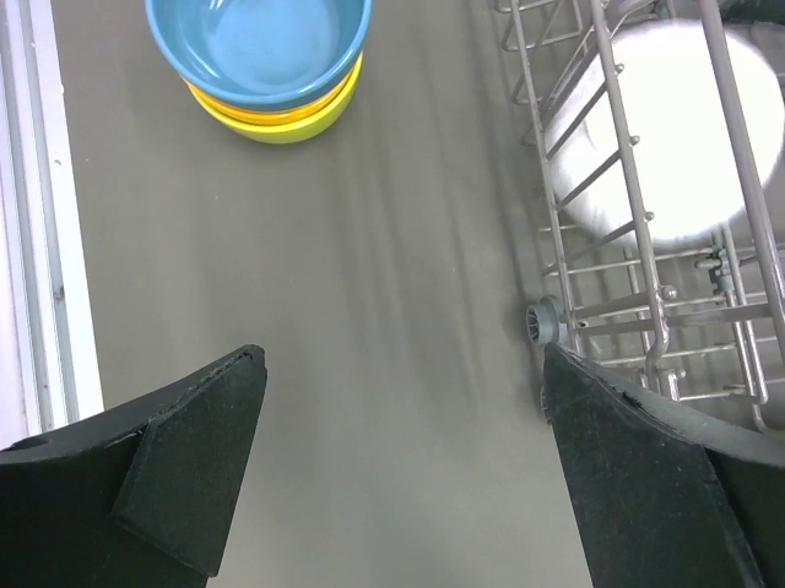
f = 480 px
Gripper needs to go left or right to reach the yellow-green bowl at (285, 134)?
left
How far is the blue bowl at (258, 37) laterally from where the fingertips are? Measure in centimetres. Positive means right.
-8.6
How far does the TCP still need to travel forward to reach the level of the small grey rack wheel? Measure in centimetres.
9.8
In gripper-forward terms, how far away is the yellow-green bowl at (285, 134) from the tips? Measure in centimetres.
17.8
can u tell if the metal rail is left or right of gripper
left
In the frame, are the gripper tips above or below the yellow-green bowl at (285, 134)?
below
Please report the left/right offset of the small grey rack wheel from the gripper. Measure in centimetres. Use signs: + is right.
8.7
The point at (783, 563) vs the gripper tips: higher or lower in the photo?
lower
